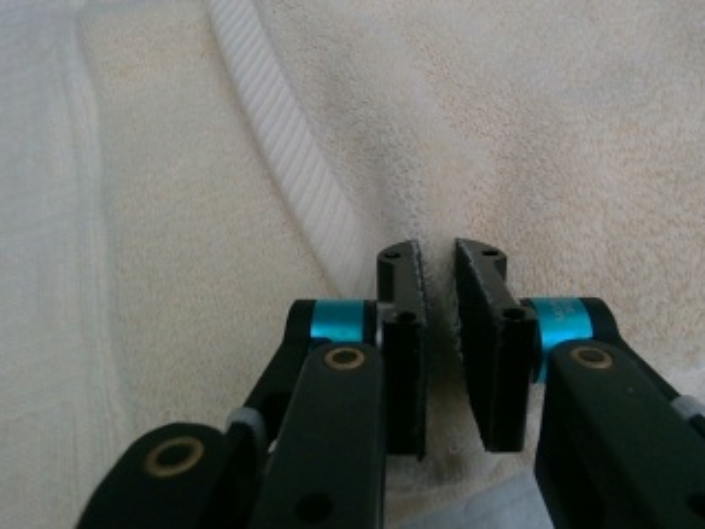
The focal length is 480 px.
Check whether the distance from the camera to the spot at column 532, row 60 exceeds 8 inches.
no
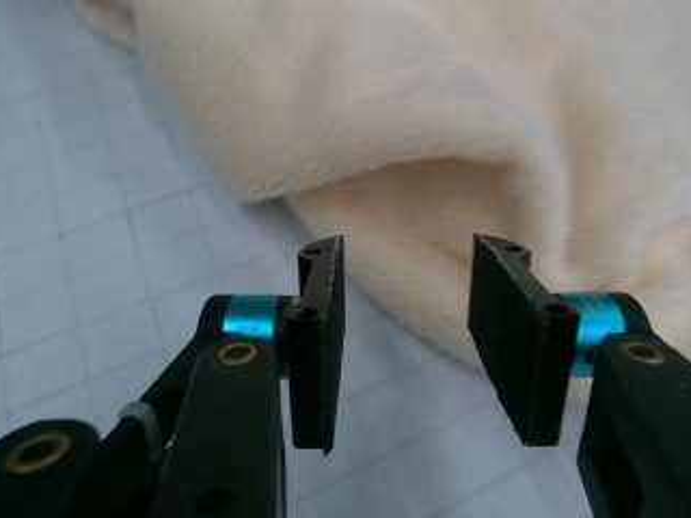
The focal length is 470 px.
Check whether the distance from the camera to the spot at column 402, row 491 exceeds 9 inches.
no
